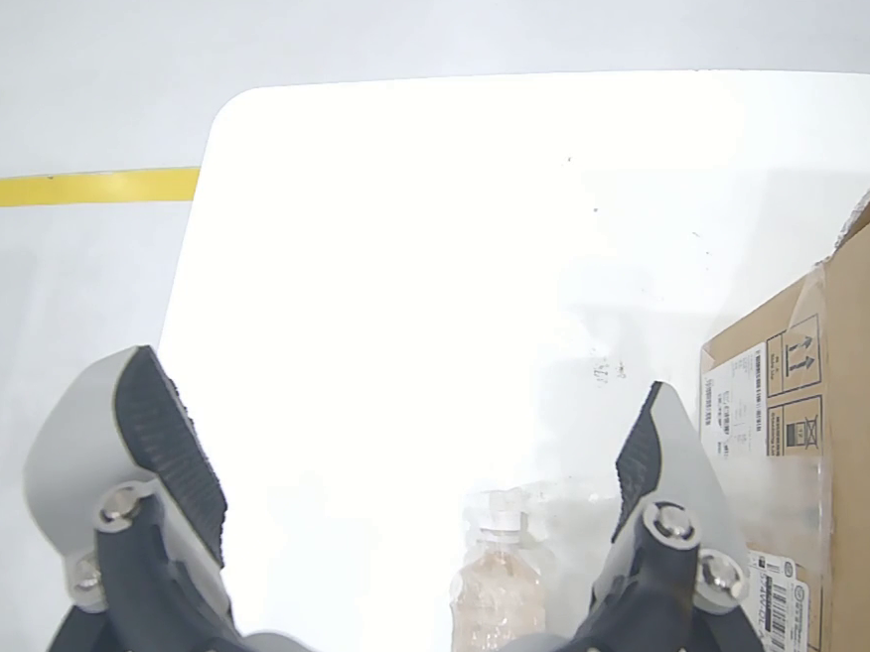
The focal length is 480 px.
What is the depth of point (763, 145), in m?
0.405
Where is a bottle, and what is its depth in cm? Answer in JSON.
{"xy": [499, 597], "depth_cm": 32.1}
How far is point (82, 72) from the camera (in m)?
1.453
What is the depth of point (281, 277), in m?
0.445
